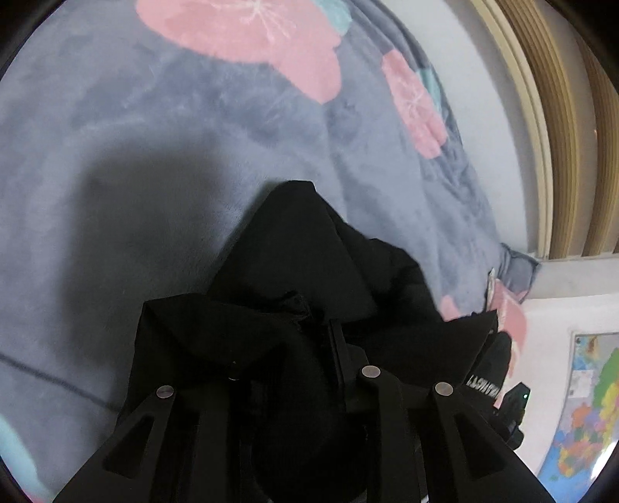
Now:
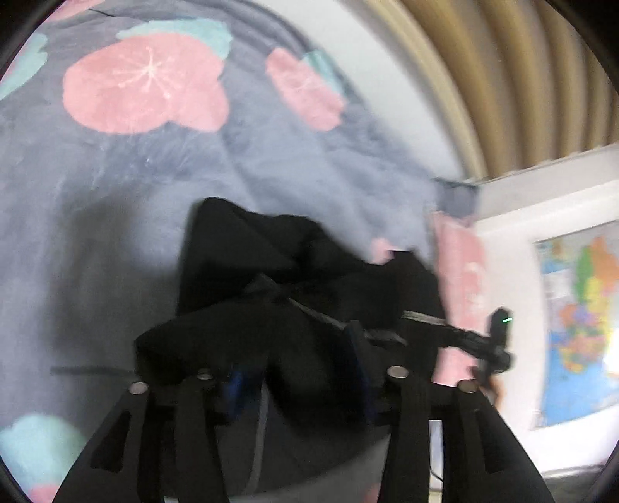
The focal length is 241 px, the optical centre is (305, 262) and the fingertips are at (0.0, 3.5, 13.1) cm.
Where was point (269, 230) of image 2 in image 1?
[358, 250]
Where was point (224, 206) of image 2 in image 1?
[315, 199]
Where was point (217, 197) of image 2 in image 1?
[311, 184]
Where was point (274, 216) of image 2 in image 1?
[367, 236]
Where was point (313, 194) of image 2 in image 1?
[408, 224]
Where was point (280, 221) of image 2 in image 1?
[374, 246]
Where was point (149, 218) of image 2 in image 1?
[193, 180]
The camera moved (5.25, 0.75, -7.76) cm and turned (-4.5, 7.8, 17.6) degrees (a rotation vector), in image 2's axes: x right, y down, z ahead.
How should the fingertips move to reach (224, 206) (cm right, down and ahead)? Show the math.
Match in image 1: (315, 199)
Lens distortion: too large to triangulate
Depth by eye ≈ 23.0 cm
Right of the camera ≈ -8.3 cm
Down from the camera ≈ -5.7 cm
From the fingertips = (right, down, depth) − fingertips = (-8.3, -5.7, 23.0) − (0.0, 3.5, 13.1) = (-8.3, -9.2, 9.9) cm
Would the fingertips close on that exact spot? no
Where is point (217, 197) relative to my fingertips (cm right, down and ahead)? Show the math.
Match in image 1: (311, 184)
Lens distortion: too large to triangulate
Depth by eye ≈ 22.9 cm
Right of the camera ≈ -9.0 cm
Down from the camera ≈ -6.6 cm
From the fingertips = (right, down, depth) − fingertips = (-9.0, -6.6, 22.9) − (0.0, 3.5, 13.1) = (-9.0, -10.1, 9.8) cm
Would the fingertips close on that exact spot? no
